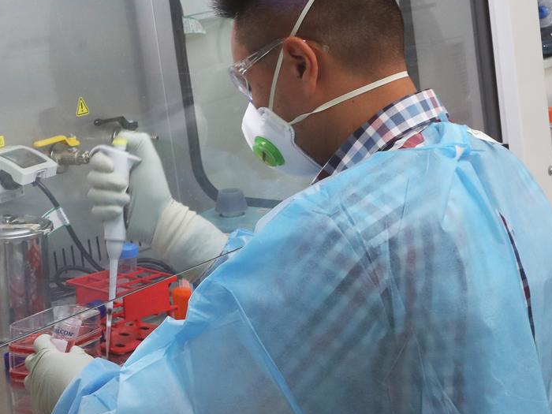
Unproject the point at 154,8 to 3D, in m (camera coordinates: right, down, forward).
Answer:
(-0.19, -0.31, 1.46)

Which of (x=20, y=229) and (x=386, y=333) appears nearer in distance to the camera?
(x=386, y=333)

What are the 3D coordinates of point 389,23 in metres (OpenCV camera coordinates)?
(0.14, -0.23, 1.17)

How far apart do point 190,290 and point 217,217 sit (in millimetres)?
205

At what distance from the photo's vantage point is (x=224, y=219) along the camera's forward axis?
4.93 ft

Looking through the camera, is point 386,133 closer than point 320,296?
No

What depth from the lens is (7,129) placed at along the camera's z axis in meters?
1.26

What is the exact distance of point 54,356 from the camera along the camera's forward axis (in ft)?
3.90

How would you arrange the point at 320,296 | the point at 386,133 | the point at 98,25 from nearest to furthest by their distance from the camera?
the point at 320,296
the point at 386,133
the point at 98,25

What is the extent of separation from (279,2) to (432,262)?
1.36 feet

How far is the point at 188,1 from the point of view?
4.88ft

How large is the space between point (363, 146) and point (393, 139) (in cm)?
4

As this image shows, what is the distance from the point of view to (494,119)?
5.79 ft

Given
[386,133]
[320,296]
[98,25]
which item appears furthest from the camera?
[98,25]

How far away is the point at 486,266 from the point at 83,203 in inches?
23.6

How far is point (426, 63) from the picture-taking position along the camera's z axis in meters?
1.78

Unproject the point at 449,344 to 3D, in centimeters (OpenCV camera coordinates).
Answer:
(18, 14, 96)

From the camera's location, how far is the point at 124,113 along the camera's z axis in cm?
140

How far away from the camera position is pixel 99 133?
1.37 metres

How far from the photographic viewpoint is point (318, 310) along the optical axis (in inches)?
37.5

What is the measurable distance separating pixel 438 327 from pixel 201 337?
246mm

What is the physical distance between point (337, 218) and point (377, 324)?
12 centimetres

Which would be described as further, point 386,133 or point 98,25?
point 98,25
